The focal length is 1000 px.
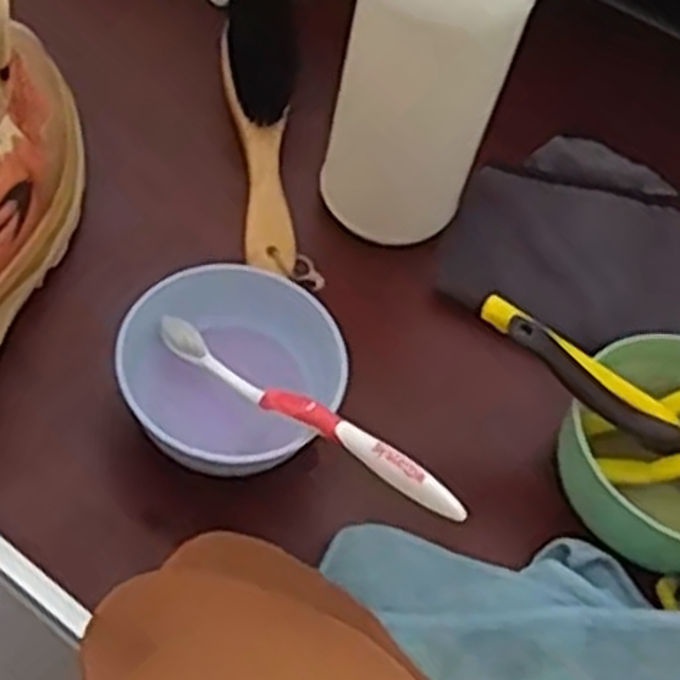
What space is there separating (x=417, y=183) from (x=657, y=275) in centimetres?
14.5

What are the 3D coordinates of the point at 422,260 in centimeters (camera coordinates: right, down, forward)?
(4.9, -4.9, 60.7)

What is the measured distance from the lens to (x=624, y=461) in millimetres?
525

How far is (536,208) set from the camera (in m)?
0.59

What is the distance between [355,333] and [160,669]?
229 mm

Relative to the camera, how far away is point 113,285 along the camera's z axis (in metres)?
0.57

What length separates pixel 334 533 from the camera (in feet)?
1.68

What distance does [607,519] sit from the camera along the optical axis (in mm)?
518

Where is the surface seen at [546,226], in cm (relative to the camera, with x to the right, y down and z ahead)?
(11.9, -6.7, 59.2)

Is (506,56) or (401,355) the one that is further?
(401,355)

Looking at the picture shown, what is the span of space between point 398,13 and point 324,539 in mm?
263

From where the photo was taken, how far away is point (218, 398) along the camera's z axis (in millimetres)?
532

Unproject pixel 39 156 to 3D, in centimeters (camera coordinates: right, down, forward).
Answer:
(-16.4, -10.0, 52.9)

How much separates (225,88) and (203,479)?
26.5 centimetres

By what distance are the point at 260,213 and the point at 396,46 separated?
142mm

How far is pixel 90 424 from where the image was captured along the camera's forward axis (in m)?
0.52

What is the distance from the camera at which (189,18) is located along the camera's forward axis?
26.88 inches

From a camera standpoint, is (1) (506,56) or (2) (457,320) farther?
(2) (457,320)

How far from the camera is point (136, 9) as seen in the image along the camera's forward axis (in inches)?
26.57

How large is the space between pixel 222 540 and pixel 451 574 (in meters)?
0.11
